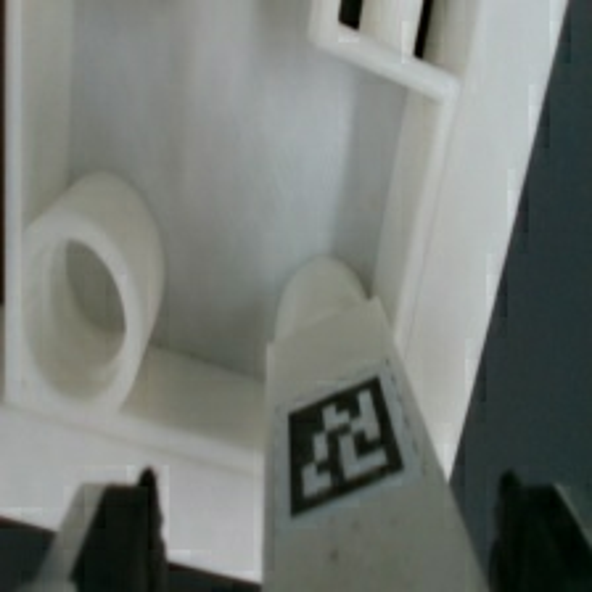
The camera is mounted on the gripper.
depth order the point at (207, 125) vs the point at (67, 231) - farther: point at (207, 125)
distance from the point at (19, 442) to the point at (207, 125) (inches): 2.8
point-to-point distance the point at (228, 453)–the point at (17, 220) (inches): 2.5
point-to-point distance the point at (67, 231)–the point at (376, 175) (inches): 3.4
depth reading for the point at (19, 442) (inches): 4.4
